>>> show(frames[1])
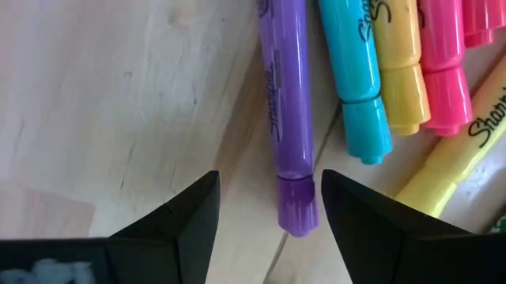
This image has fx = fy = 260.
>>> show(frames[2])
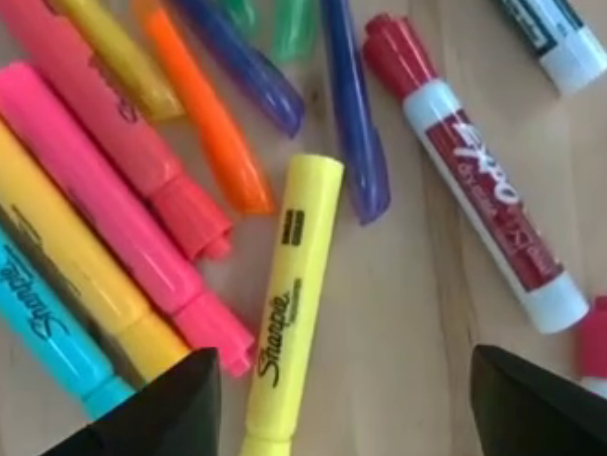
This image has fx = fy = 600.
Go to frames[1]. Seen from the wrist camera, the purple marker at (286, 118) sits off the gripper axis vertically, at 2.9 cm up.
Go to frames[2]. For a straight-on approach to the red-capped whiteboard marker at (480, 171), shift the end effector 4.9 cm right and 1.9 cm up.
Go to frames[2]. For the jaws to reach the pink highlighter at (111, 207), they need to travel 7.0 cm left, 0.9 cm up and 8.8 cm forward.
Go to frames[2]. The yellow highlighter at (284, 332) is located 8.3 cm from the end effector's fingertips.
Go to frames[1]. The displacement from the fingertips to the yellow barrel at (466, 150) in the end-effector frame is 8.4 cm right, 1.3 cm up and 0.7 cm forward.
